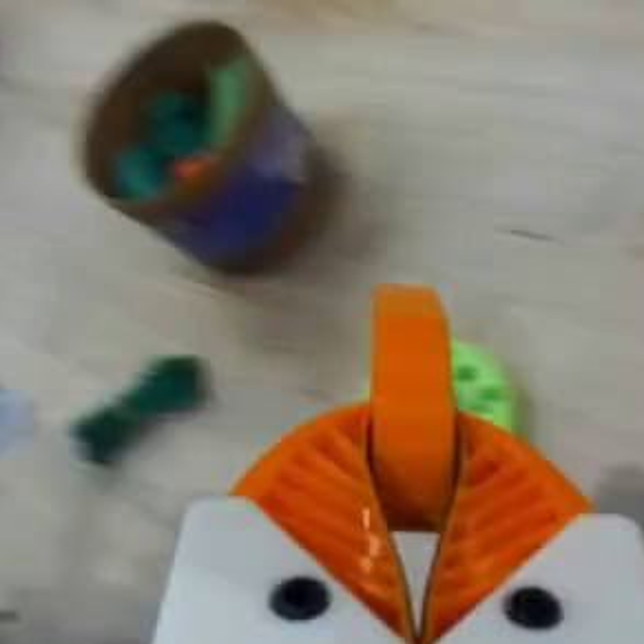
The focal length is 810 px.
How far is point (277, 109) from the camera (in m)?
0.496
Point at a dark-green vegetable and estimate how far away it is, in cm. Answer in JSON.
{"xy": [140, 408], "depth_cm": 52.7}
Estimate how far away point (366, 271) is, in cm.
50.9
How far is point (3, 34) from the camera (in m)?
0.852
